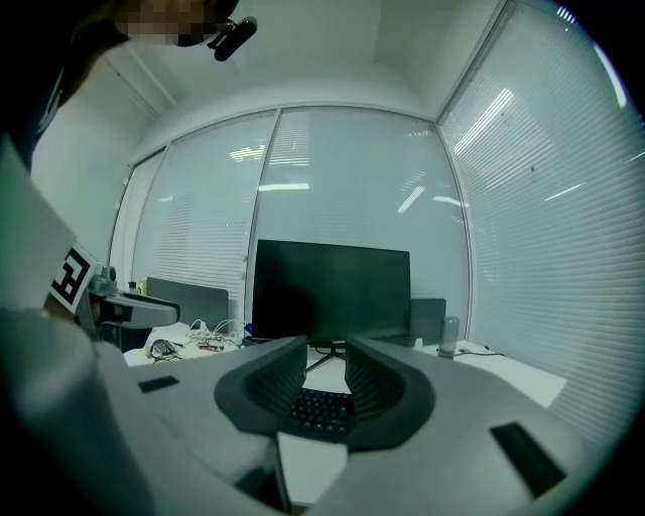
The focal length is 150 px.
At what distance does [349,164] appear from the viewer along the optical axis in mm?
792

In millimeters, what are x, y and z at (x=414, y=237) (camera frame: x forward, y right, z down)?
(731, 477, -118)

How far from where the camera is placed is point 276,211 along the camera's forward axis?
0.772 meters

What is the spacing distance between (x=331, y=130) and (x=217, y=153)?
0.825 m

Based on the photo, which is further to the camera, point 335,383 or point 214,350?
point 214,350

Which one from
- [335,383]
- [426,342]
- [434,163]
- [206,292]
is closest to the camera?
[335,383]

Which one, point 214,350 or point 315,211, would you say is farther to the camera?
point 315,211

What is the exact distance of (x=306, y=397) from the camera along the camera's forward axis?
0.291 m

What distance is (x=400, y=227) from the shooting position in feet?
2.431

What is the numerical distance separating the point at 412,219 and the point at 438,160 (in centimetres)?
54.8

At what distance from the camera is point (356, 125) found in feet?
2.724

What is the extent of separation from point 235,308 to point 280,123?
125.0 centimetres

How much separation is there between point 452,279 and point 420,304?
0.924 feet

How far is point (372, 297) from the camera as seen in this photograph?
21.66 inches

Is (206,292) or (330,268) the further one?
(206,292)

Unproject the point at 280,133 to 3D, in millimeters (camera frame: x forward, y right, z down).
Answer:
(837, -295, -855)

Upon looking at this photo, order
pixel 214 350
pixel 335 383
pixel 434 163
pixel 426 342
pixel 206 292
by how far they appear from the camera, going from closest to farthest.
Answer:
pixel 335 383
pixel 214 350
pixel 426 342
pixel 206 292
pixel 434 163

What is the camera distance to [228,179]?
0.803 metres

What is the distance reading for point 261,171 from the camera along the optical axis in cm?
79.9

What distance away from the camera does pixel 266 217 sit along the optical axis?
77.0 centimetres

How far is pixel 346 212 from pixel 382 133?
2.204 feet

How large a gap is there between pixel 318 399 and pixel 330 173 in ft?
3.138

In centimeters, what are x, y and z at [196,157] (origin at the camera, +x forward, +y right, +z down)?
(84.3, -100.1, -79.7)
